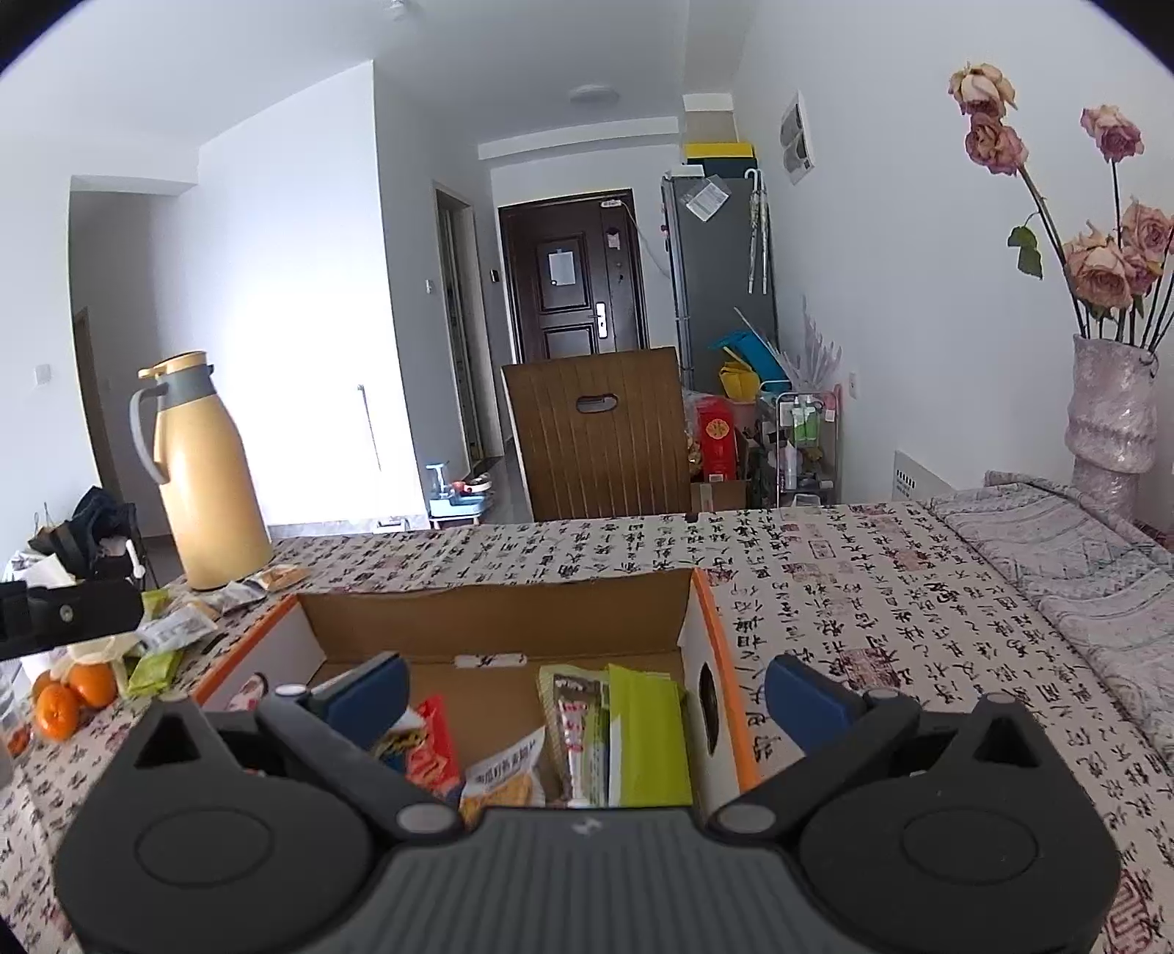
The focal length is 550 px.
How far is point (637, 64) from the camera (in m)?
2.473
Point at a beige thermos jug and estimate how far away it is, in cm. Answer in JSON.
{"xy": [197, 465], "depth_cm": 56.1}
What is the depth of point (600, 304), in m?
4.460
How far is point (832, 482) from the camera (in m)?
1.976
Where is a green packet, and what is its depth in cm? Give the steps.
Pixel: (646, 733)
Edge pixels: (609, 736), (685, 735)
Size in the image = sqrt((685 - 609)**2 + (736 - 735)**2) = 76 px
True size ~ 4.2 cm
Distance from the camera = focal length * true size / size in the image = 550 * 4.2 / 76 = 30.4 cm
